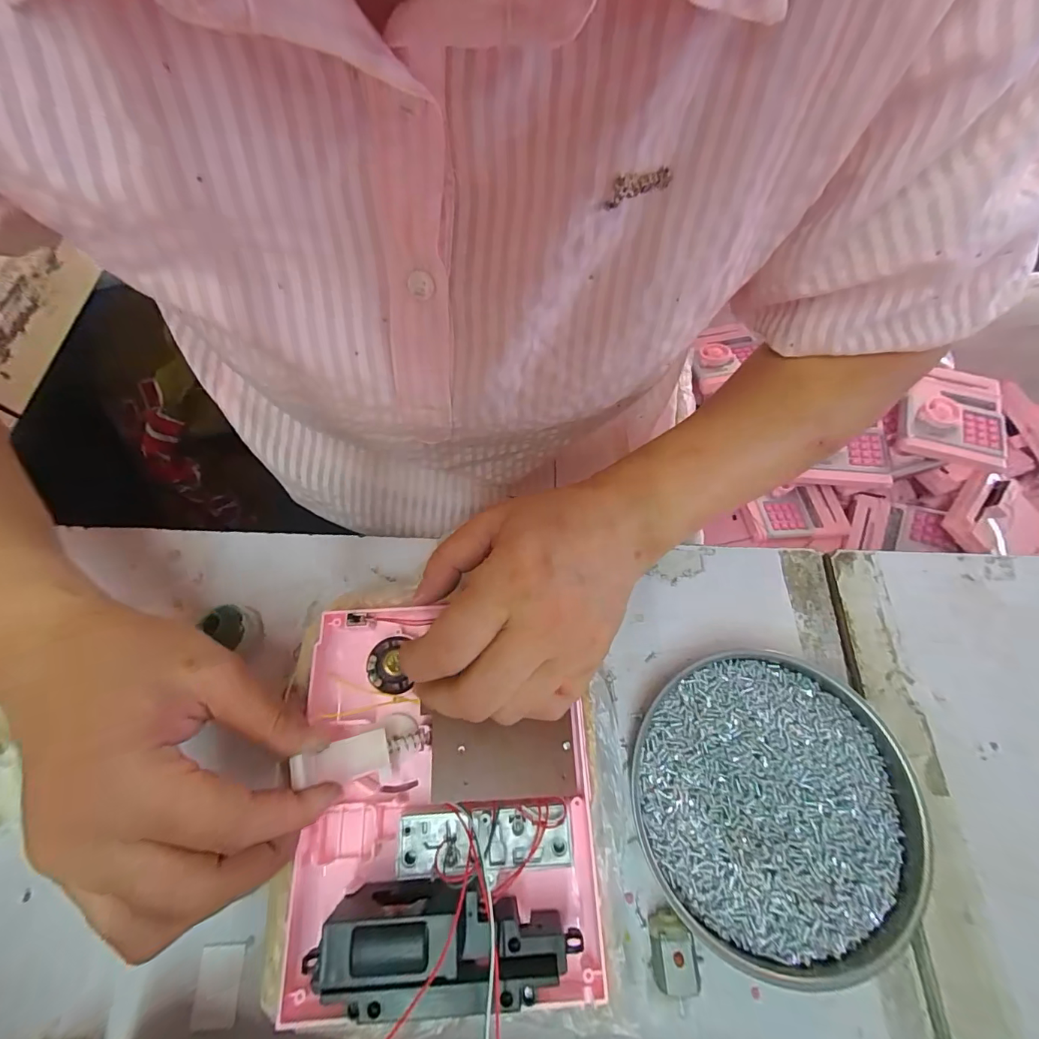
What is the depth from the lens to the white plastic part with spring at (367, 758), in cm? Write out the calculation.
Edge pixels: (292, 757), (420, 751)
Physical size parallel to the image plane: about 5.9 cm
Size in pixels = sqrt((420 - 292)^2 + (757 - 751)^2) = 128 px
Focal length: about 450 px
Depth = focal length * physical size / size in pixels = 450 * 5.9 / 128 = 20.7 cm
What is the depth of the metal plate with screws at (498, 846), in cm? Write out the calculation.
Edge pixels: (397, 852), (572, 841)
Physical size parallel to the image plane: about 7.8 cm
Size in pixels = sqrt((572 - 397)^2 + (852 - 841)^2) = 175 px
Depth = focal length * physical size / size in pixels = 450 * 7.8 / 175 = 20.1 cm
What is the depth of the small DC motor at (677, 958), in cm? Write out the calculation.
Edge pixels: (666, 906), (680, 1000)
Physical size parallel to the image plane: about 4.3 cm
Size in pixels = sqrt((680 - 666)^2 + (1000 - 906)^2) = 95 px
Depth = focal length * physical size / size in pixels = 450 * 4.3 / 95 = 20.4 cm
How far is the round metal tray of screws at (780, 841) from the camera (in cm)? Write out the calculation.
Edge pixels: (777, 653), (777, 986)
Physical size parallel to the image plane: about 16.6 cm
Size in pixels = 986 - 653 = 333 px
Depth = focal length * physical size / size in pixels = 450 * 16.6 / 333 = 22.4 cm
